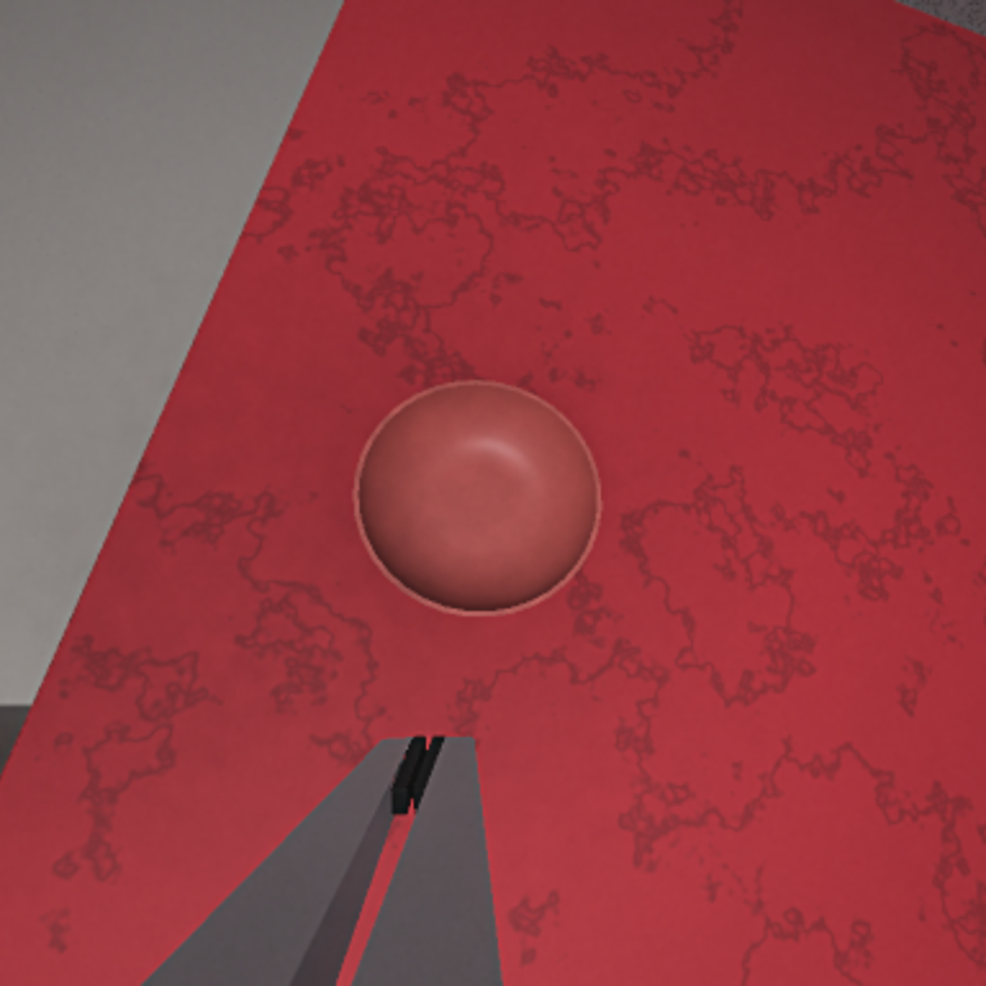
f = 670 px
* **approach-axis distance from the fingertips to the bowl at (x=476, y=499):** 32.7 centimeters
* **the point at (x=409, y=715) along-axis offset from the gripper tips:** 26.9 centimeters
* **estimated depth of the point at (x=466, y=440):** 45.0 centimeters
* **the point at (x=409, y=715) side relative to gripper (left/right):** left
